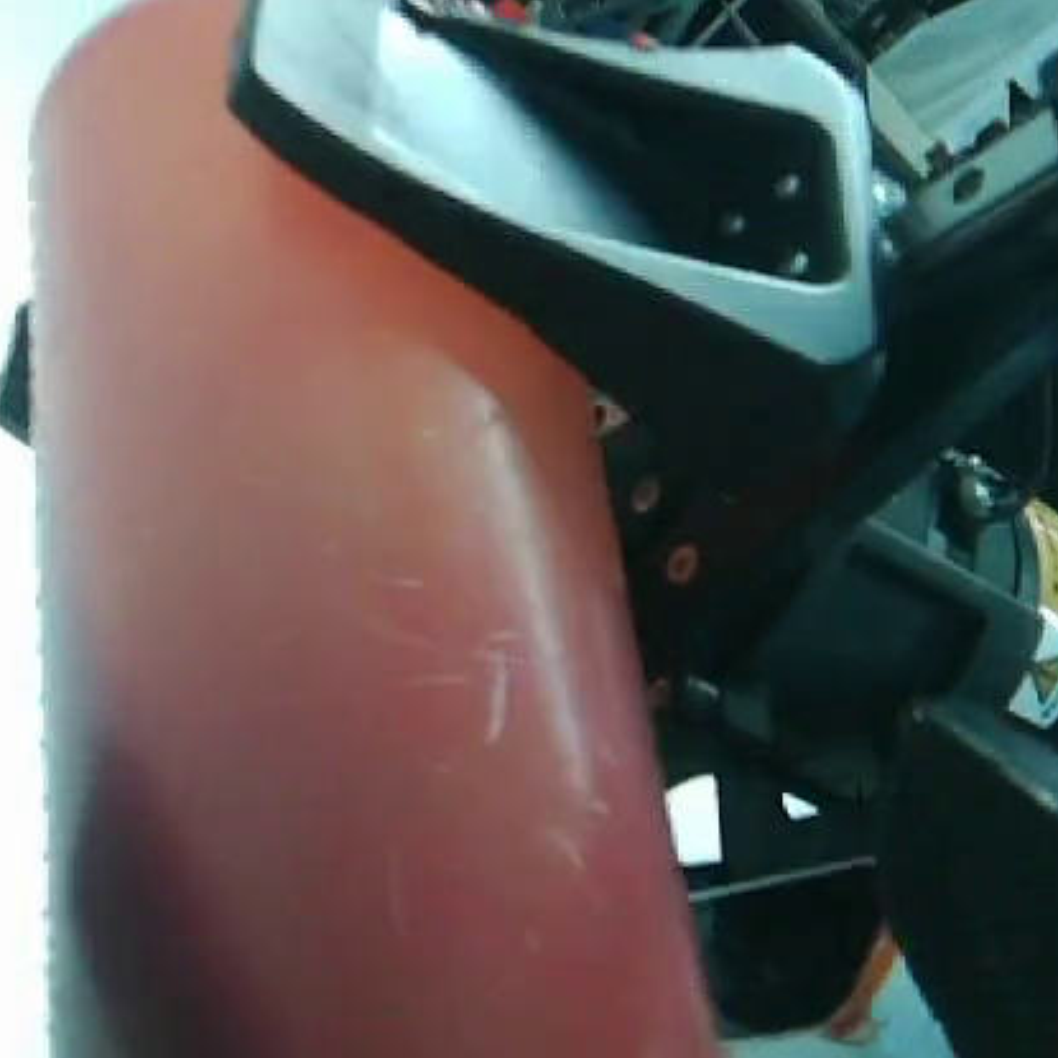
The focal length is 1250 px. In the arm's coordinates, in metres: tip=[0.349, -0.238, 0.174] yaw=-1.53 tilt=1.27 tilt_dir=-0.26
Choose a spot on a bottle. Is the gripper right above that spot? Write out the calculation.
Bottle: at (347, 720)
Going straight down, the gripper lands at: (436, 846)
Offset right in the picture ≈ -0.020 m
Offset up in the picture ≈ -0.001 m
Picture right, in the arm's axes = (cos(yaw), sin(yaw)) = (cos(-1.53), sin(-1.53)) = (0.041, -0.999)
Picture up, in the arm's axes = (-sin(yaw), cos(yaw)) = (0.999, 0.041)
Move = offset right · picture right + offset up · picture up = -0.020 · (0.041, -0.999) + (-0.001) · (0.999, 0.041) = (-0.002, 0.020) m
Goal = tip + move = (0.349, -0.238) + (-0.002, 0.020) = (0.347, -0.218) m
Distance to move = √((-0.002)² + 0.020²) = 0.02010 m
Lined up (within 0.02 m)? 0.02010 ≥ 0.02, so no
